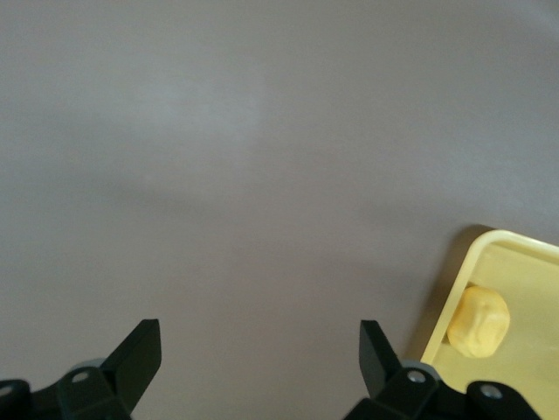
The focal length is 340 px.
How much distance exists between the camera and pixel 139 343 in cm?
12.9

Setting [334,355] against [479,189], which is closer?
[479,189]

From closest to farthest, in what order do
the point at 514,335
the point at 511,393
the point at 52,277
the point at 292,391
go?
the point at 511,393 → the point at 514,335 → the point at 292,391 → the point at 52,277

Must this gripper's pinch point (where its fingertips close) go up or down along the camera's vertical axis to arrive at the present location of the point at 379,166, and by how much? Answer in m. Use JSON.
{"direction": "up", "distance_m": 0.123}

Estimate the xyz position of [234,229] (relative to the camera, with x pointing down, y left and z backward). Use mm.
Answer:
(22, 67, -479)

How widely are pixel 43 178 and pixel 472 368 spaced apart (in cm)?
68.2

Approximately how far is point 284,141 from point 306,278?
0.191 meters

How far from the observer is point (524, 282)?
0.436 m

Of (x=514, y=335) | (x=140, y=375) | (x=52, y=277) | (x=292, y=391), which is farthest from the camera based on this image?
(x=52, y=277)

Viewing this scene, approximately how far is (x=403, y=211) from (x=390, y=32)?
0.730 ft

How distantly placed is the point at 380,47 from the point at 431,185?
0.183 meters

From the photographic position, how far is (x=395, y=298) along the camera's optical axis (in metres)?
0.461

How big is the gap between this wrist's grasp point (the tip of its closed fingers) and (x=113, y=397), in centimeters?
8.4

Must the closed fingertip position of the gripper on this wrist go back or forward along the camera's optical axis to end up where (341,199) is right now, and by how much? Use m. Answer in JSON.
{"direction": "forward", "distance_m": 0.287}

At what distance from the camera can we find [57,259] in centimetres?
53.0

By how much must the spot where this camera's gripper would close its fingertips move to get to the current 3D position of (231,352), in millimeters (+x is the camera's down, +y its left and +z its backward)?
(146, 65, -344)

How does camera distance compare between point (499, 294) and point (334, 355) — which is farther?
point (334, 355)

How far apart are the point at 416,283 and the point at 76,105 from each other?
21.30 inches

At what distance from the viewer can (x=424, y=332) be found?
0.462 metres

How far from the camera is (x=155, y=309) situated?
0.517 m

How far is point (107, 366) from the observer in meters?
0.116

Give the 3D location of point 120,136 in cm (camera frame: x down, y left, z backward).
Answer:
(-11.0, 23.1, -48.3)

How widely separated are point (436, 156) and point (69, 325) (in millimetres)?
610

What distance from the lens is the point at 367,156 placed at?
1.438 feet

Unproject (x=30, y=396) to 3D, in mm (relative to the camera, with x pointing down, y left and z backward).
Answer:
(55, 75, -101)

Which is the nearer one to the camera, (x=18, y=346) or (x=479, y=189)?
(x=479, y=189)

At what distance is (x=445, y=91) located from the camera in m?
0.413
